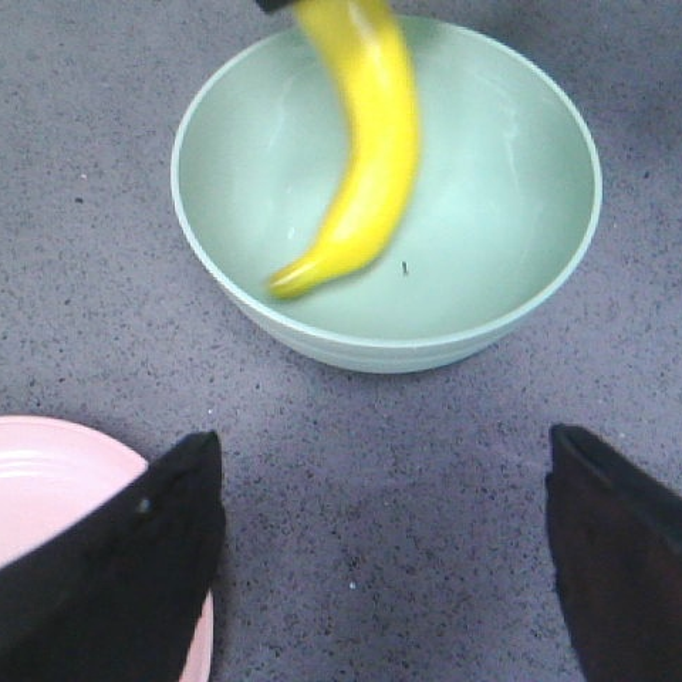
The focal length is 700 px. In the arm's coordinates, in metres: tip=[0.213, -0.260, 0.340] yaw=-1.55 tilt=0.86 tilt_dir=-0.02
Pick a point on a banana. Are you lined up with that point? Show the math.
Banana: pixel (370, 142)
Going straight down, the gripper lands at: (335, 629)
Offset right in the image ~ 0.003 m
Offset up in the image ~ 0.213 m
Image right, in the arm's axes = (cos(yaw), sin(yaw)) = (cos(-1.55), sin(-1.55)) = (0.021, -1.000)
Image up, in the arm's axes = (-sin(yaw), cos(yaw)) = (1.000, 0.021)
Move = offset right * image right + offset up * image up = 0.003 * (0.021, -1.000) + 0.213 * (1.000, 0.021) = (0.213, 0.001) m
New position = tip + move = (0.213, -0.260) + (0.213, 0.001) = (0.426, -0.259) m
Distance to move = sqrt(0.213**2 + 0.001**2) = 0.213 m
Lined up (within 0.02 m)? 0.213 >= 0.02, so no
